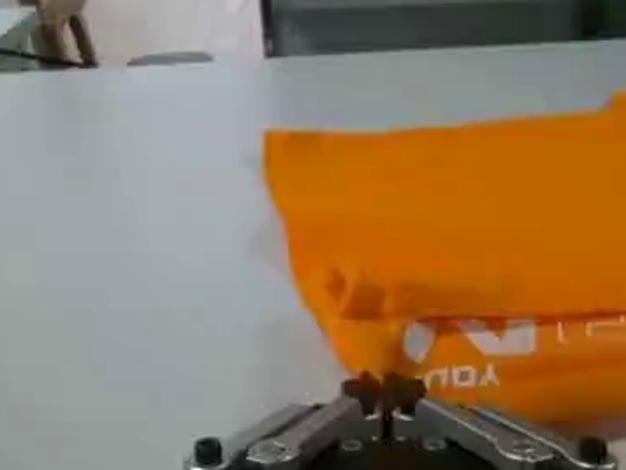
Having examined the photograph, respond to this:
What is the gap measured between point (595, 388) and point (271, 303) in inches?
6.07

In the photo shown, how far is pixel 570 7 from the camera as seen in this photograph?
164.1cm

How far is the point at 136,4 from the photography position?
1799 mm

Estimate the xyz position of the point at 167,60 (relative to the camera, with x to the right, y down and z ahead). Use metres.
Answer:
(-0.412, -0.498, 1.693)

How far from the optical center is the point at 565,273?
0.963 feet

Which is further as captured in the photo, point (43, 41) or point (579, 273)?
point (43, 41)

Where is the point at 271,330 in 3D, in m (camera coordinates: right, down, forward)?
(-0.019, 0.046, 0.280)

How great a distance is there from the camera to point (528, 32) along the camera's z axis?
167.0 centimetres

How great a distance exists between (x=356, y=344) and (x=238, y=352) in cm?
5.5

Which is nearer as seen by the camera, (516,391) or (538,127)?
(516,391)

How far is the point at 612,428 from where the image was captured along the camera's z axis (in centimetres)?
21.7

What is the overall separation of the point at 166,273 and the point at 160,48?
1700 millimetres

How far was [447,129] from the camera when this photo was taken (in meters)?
0.456

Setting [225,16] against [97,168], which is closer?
[97,168]

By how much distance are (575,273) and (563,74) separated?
0.354 m

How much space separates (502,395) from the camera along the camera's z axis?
0.214 metres

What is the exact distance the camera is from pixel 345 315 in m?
0.264
